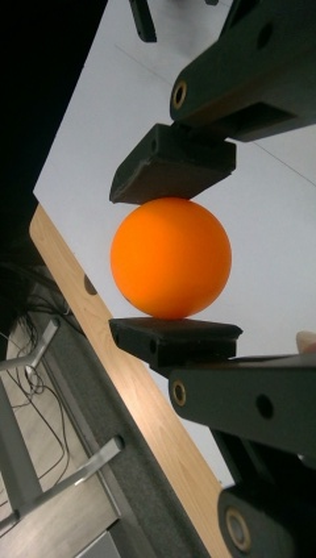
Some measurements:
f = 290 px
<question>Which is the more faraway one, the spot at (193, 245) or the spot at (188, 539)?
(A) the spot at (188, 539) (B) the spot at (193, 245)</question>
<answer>(A)</answer>
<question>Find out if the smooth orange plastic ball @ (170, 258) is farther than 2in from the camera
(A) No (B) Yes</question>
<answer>(B)</answer>
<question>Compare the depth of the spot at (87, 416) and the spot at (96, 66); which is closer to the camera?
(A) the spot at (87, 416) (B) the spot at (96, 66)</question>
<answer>(B)</answer>
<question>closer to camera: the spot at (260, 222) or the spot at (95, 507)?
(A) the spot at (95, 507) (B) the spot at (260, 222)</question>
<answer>(B)</answer>
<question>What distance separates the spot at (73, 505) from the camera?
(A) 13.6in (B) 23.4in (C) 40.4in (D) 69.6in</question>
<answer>(D)</answer>
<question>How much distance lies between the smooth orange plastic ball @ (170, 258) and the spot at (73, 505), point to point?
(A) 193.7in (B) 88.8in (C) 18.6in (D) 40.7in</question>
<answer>(B)</answer>
